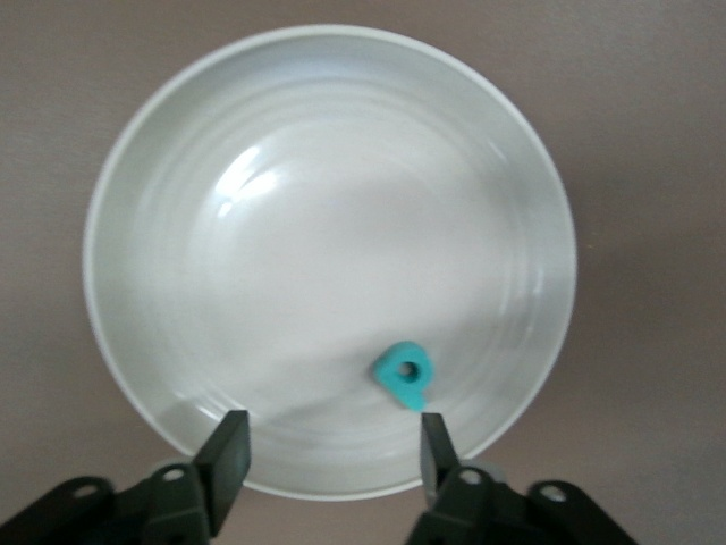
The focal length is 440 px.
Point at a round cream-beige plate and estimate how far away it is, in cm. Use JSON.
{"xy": [330, 136], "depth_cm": 18.3}
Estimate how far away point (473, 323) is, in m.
0.205
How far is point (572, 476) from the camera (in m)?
0.234
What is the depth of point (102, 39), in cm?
17.5
